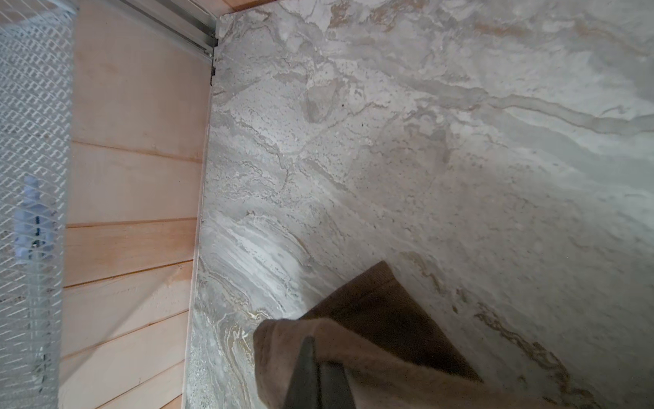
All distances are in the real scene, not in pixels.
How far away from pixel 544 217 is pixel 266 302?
21.1 centimetres

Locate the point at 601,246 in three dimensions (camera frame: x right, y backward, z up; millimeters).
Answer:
(139, -137, -20)

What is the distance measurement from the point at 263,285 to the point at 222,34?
0.238m

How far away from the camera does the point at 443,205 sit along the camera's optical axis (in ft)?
0.553

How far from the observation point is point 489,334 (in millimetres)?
159

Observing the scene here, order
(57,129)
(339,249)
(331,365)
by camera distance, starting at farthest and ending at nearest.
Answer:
(339,249) > (57,129) > (331,365)

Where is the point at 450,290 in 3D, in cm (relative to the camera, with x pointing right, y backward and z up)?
(7.8, -16.7, -5.1)

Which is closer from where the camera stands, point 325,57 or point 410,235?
point 410,235

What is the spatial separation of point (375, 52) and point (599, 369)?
215 millimetres

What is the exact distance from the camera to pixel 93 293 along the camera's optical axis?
251 millimetres

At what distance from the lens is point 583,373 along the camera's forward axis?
0.140 metres

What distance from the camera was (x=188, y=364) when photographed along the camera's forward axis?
287mm

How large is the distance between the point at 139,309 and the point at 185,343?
3.73 inches

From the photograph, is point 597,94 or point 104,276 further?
point 104,276

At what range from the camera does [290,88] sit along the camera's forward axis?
220 millimetres

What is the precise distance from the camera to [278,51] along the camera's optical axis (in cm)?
22.5

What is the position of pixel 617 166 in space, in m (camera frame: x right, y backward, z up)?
(0.144, -0.134, 0.018)

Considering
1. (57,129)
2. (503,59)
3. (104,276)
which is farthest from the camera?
(104,276)

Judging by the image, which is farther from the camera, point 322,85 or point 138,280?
point 138,280

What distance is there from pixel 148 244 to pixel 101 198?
0.070 meters

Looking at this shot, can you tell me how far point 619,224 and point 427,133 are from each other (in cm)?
10.3

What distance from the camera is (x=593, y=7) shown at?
0.137 m

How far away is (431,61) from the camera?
170 millimetres
